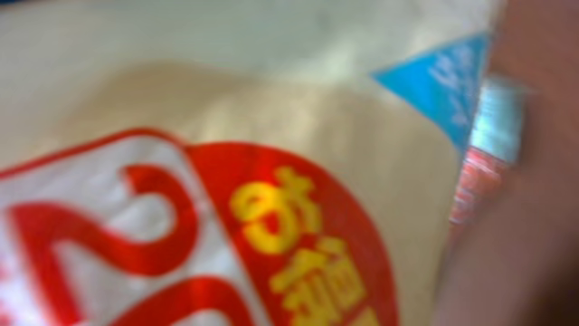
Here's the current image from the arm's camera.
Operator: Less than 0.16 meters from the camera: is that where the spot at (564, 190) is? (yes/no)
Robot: No.
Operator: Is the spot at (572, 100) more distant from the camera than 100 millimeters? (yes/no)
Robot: Yes.
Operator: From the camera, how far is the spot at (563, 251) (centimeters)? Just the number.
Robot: 22.4
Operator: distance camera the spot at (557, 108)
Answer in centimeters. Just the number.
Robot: 26.9
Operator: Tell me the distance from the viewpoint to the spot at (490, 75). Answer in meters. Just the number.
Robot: 0.313
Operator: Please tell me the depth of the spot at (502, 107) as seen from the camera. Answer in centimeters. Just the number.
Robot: 25.8
